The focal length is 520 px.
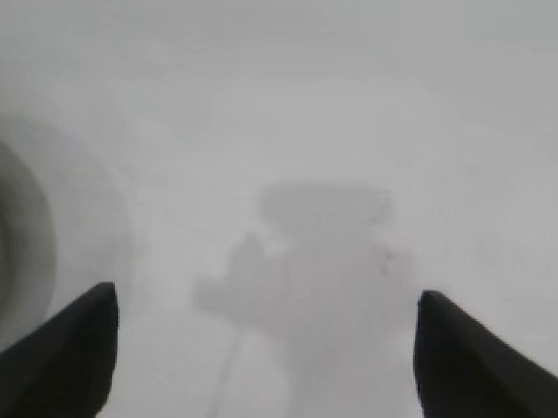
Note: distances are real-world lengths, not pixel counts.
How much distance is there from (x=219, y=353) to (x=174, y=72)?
0.29 metres

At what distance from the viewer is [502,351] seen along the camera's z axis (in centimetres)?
9.7

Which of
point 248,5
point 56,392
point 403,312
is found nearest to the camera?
point 56,392

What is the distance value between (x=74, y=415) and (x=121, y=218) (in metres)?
0.43

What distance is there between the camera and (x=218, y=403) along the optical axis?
459mm

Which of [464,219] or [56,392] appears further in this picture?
[464,219]

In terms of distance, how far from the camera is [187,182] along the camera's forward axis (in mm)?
519

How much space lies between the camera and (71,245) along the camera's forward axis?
0.50 m

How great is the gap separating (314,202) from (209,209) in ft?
0.34

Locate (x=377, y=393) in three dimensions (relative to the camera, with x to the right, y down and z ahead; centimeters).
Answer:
(8.4, 15.7, 45.6)

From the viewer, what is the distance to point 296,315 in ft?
1.57

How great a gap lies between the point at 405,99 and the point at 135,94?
283mm

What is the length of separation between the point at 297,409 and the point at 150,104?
0.33 m

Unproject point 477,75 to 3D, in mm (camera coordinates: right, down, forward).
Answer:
(204, -138, 539)

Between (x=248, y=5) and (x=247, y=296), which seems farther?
(x=248, y=5)

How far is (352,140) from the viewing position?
52.4cm

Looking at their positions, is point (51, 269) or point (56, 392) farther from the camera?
point (51, 269)

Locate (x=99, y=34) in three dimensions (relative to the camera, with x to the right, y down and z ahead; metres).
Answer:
(-0.199, -0.194, 0.573)

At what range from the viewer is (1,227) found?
0.49 metres

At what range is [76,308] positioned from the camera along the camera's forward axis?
106 mm

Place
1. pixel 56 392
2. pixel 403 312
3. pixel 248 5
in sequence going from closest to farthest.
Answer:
pixel 56 392 < pixel 403 312 < pixel 248 5

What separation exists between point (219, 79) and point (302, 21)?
113 mm

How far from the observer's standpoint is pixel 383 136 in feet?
1.72
